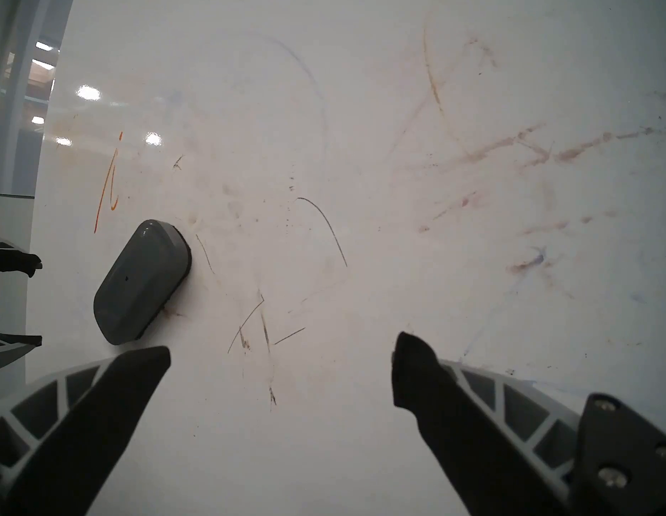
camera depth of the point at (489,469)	7.2 cm
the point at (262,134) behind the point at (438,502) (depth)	5.1 cm
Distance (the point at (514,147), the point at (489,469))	17.4 cm
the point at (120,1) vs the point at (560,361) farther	the point at (120,1)
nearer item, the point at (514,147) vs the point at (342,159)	the point at (514,147)
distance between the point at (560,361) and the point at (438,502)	11.1 cm
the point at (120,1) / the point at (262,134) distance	27.9 cm
